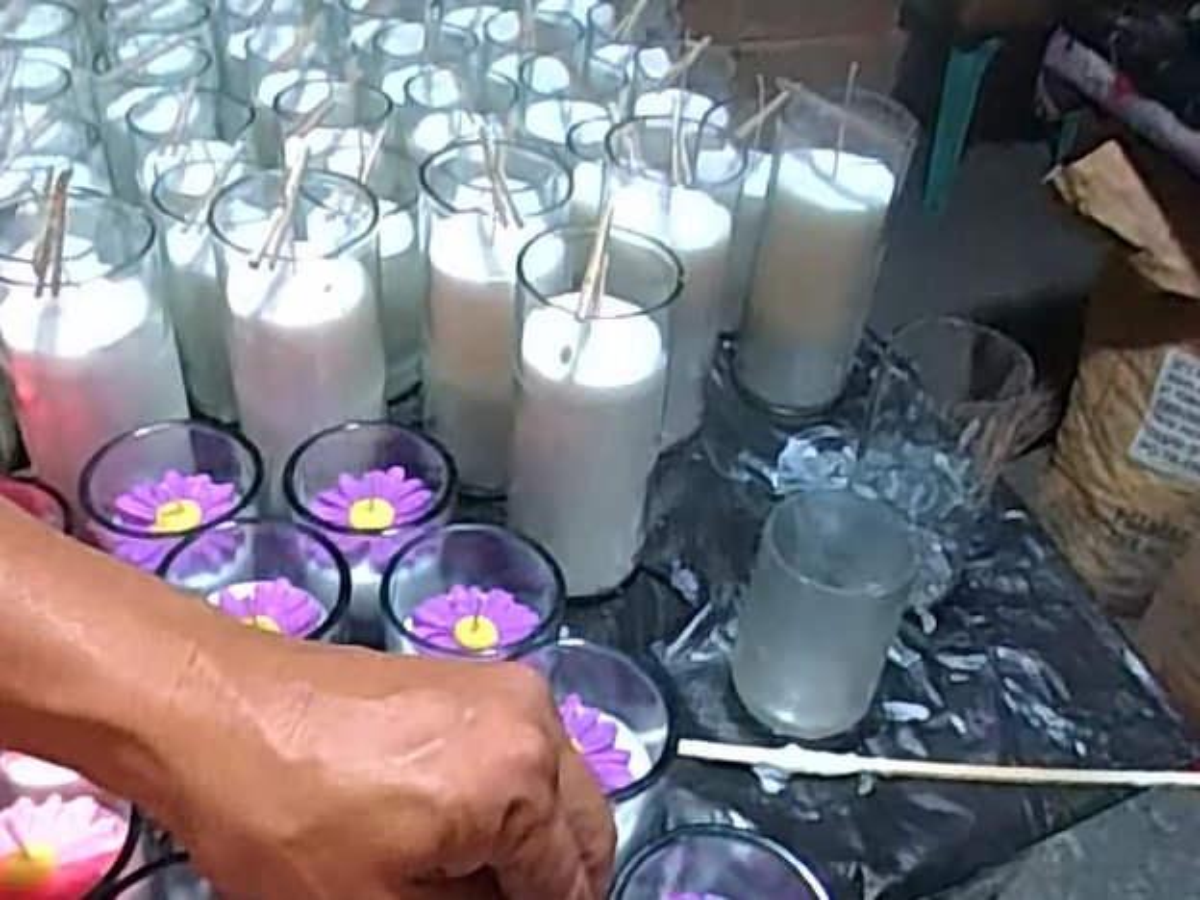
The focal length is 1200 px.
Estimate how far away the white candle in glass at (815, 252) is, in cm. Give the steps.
Endpoints: (864, 91), (773, 413)
Real span ≈ 18.7 cm
Span in the image = √((864 − 773)² + (413 − 91)²) = 335 px
Distance = focal length × real span / span in the image = 1200 × 18.7 / 335 = 67.0 cm
